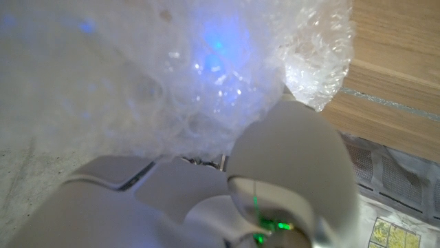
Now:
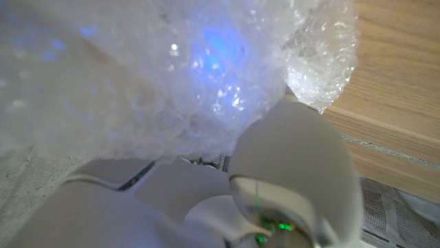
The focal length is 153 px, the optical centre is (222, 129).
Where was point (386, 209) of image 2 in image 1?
[373, 163]
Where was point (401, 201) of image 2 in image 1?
[388, 157]
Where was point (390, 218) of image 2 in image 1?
[377, 171]
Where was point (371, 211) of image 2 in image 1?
[360, 165]
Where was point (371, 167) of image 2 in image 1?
[363, 123]
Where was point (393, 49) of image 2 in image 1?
out of view
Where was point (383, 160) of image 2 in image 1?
[375, 113]
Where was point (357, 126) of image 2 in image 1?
[352, 73]
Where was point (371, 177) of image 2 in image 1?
[363, 135]
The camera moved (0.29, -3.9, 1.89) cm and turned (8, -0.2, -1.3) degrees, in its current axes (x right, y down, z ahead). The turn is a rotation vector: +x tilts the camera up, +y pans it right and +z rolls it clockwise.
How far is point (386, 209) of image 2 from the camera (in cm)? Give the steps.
Match in image 1: (373, 163)
Lens distortion: small, but non-square pixels can throw off triangulation
Depth: about 46.0 cm
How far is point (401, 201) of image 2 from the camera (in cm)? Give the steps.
Match in image 1: (388, 157)
Lens distortion: small, but non-square pixels can throw off triangulation
Depth: about 48.9 cm
